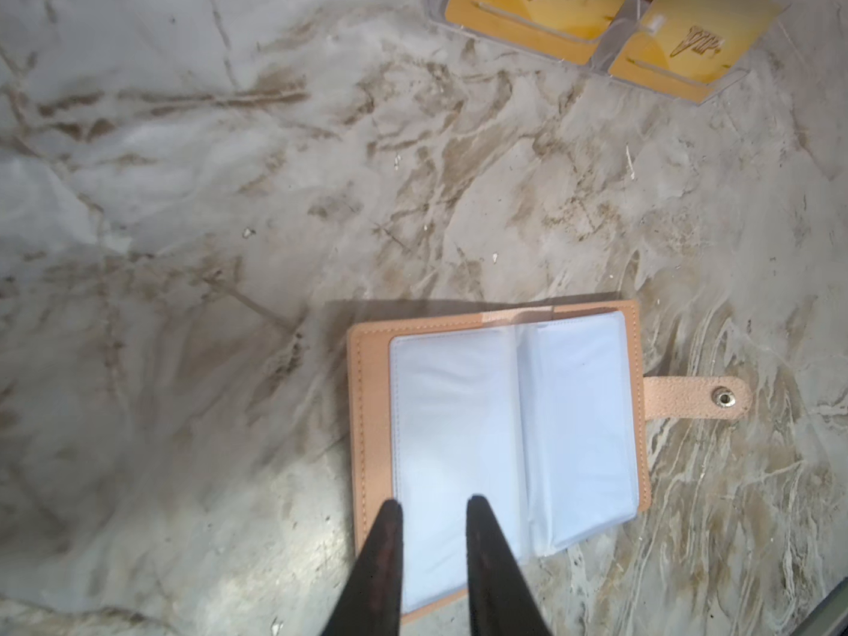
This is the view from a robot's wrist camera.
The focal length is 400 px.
* **L/R of the peach card holder seen at <503, 404> w.r.t. gripper:** Right
* **fingertip approach offset of the peach card holder seen at <503, 404>:** 3 inches
